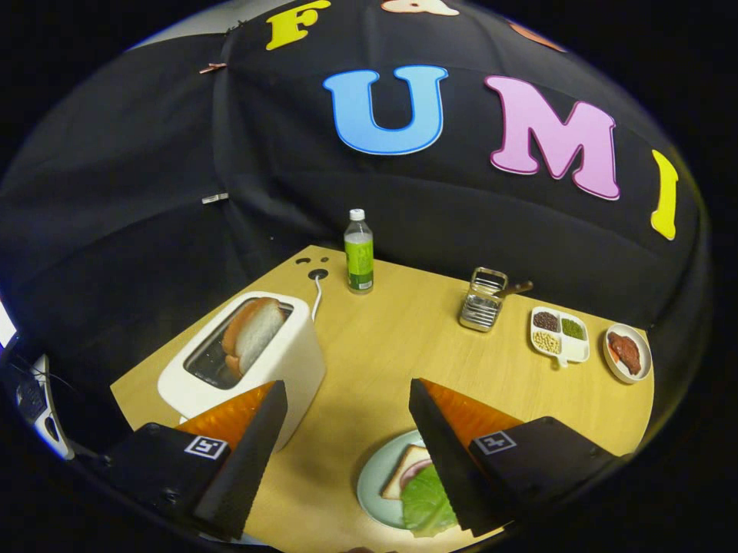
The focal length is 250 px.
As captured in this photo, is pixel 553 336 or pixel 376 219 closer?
pixel 553 336

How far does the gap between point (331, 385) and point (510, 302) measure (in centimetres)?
48.7

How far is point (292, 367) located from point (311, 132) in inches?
28.85

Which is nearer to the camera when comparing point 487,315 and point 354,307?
point 487,315

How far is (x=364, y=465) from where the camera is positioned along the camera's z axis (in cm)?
24.0

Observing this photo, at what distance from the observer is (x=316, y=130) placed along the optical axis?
0.626 metres

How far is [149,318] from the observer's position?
0.607m

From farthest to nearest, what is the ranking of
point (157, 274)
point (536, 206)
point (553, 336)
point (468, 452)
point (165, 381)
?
1. point (157, 274)
2. point (536, 206)
3. point (553, 336)
4. point (165, 381)
5. point (468, 452)

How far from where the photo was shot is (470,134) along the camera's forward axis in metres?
0.478

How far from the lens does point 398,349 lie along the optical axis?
44.7cm

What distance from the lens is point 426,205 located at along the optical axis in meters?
0.638

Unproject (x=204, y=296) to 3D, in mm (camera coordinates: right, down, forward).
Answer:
(-621, 83, 811)

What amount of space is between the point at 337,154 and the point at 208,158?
1.583 ft

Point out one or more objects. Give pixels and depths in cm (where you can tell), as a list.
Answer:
- small dish (627, 352)
- wire rack (483, 300)
- bottle (357, 252): 54.5 cm
- white toaster (252, 361): 21.4 cm
- pale plate (379, 480)
- greens (427, 504)

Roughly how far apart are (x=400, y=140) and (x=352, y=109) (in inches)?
6.86

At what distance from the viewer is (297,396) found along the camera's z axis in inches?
10.93

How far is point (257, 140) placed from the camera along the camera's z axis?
28.03 inches

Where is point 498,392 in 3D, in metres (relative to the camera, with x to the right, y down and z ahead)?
(0.223, 0.219, 0.343)
